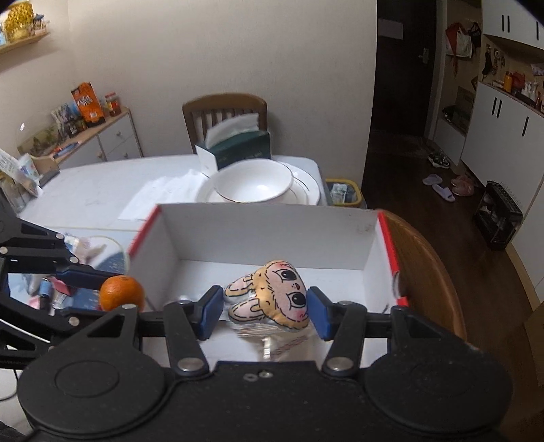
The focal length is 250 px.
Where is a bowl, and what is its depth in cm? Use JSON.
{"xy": [257, 180], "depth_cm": 39.4}
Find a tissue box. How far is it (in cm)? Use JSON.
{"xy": [248, 145], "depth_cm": 51.3}
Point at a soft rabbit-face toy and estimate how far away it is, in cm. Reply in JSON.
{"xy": [271, 295], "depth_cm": 13.9}
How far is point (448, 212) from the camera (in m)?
1.531
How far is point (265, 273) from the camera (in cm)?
15.2
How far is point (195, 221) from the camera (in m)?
0.315
